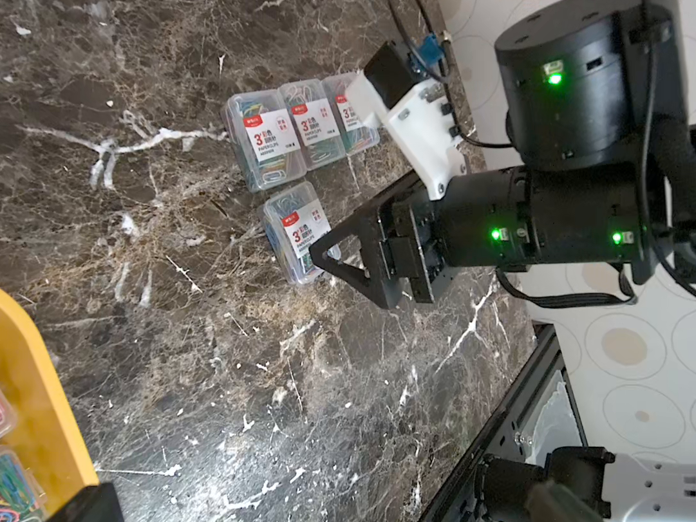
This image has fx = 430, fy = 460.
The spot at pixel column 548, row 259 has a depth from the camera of 0.25 metres.
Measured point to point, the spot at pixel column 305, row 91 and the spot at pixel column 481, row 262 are 0.21 metres apart.
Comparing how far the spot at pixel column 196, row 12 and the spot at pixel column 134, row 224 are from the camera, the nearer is the spot at pixel column 134, row 224.
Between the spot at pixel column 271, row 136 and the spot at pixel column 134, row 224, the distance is 0.12 metres.
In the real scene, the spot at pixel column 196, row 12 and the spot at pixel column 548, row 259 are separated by 0.31 metres, point to point.
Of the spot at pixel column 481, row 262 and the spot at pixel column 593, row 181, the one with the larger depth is the spot at pixel column 481, row 262.
